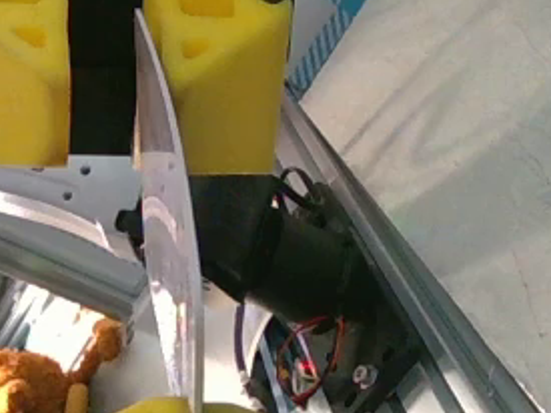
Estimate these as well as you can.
Operator: Is point [259, 323] at less than 200 mm from the camera?
Robot: No.
Operator: Say whether point [341, 249] is located less than 300 mm from the camera that shot this.
Robot: No.
Operator: Where along the depth axis is point [215, 137], counting from the camera, in millimetres? A rough figure will do. Just the number.
Robot: 129
Operator: Nearer to camera: point [419, 355], or point [365, 255]?
Robot: point [419, 355]
